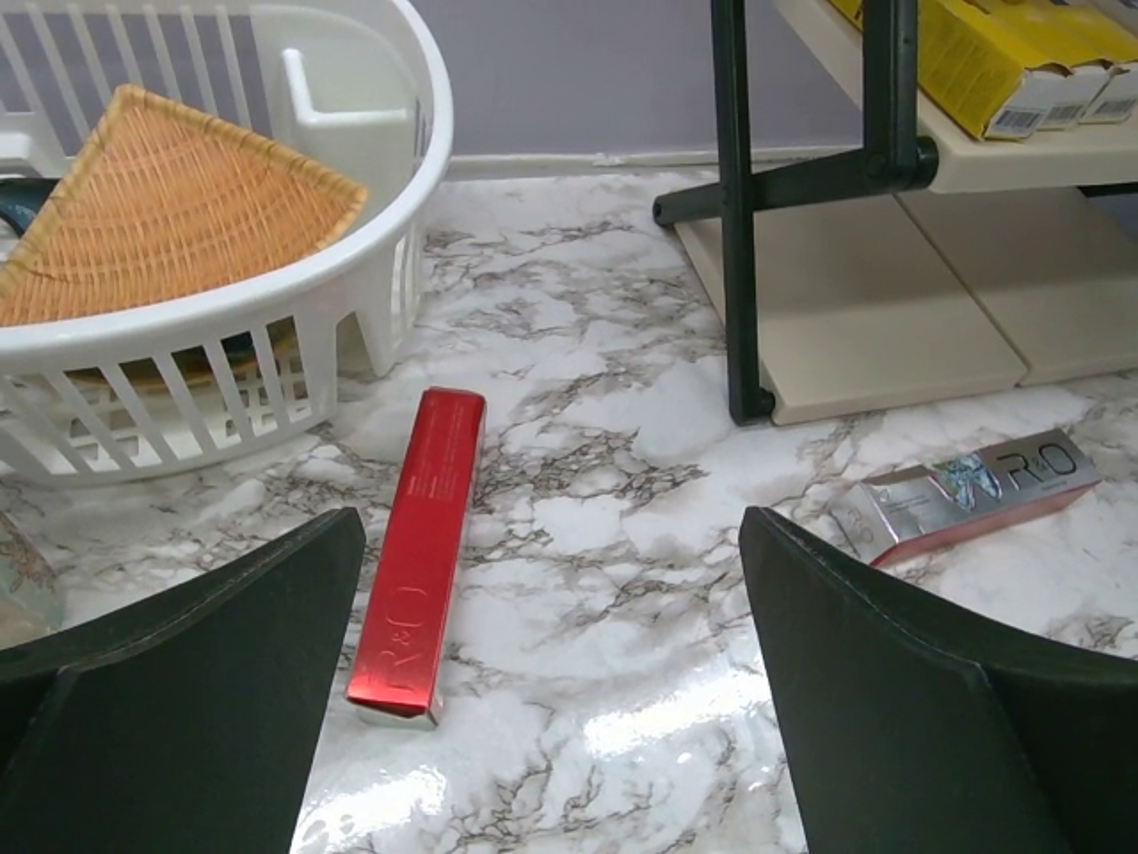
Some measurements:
(1) Is the red carton located at <393, 685> skinnier than 52 millimeters? Write 1 for yes and 0 for no.
Solution: 1
(2) Tell me whether the white slatted plastic basket located at <338, 79> needs to go down or up in the image to reach the red carton located at <393, 685>.
Solution: down
(3) depth check: moving the white slatted plastic basket located at <338, 79> to the red carton located at <393, 685>, does it go closer to the camera or farther from it?
Solution: closer
